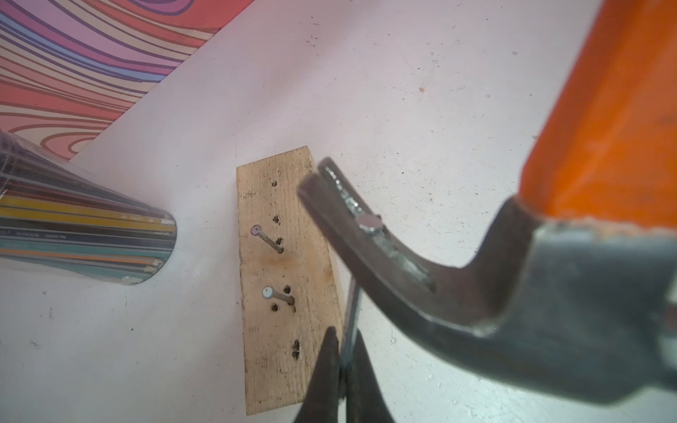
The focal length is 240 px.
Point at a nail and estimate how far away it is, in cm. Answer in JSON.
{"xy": [257, 231], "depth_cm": 16.6}
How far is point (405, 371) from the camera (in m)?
0.191
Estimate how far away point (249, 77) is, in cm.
36.6
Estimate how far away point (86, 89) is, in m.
0.361
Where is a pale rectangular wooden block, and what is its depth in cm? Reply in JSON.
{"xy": [278, 373], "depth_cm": 17.1}
